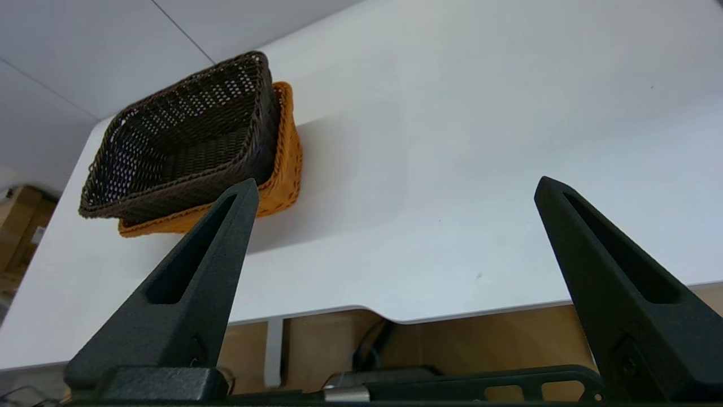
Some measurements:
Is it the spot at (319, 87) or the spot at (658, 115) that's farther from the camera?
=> spot at (319, 87)
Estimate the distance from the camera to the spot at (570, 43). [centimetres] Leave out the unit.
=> 46.0
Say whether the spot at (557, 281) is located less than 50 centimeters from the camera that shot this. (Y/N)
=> Y.
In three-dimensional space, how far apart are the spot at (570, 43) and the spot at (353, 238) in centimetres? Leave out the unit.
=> 36.9
